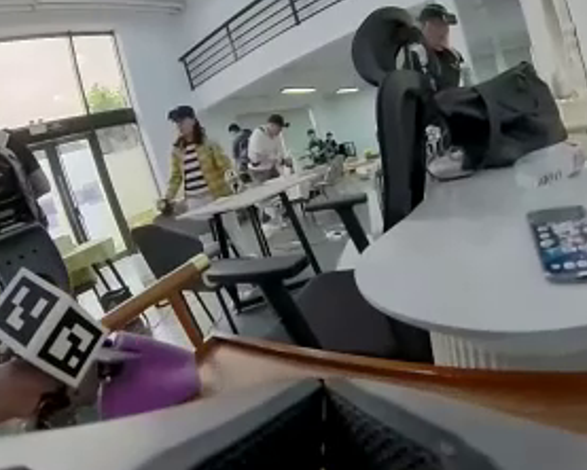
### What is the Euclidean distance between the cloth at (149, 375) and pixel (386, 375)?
roughly 11.8 in

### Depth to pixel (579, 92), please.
Somewhere near 38.3 in.

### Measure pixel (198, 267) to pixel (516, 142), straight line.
Looks like 28.8 in.

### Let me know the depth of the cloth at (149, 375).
I'd estimate 15.5 in.

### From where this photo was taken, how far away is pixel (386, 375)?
Estimated at 12.6 in.

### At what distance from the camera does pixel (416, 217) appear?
The camera is 20.5 in from pixel (416, 217).

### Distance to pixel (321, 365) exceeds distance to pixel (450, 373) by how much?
That's about 4.2 in.

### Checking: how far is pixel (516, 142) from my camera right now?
Its depth is about 24.6 in.

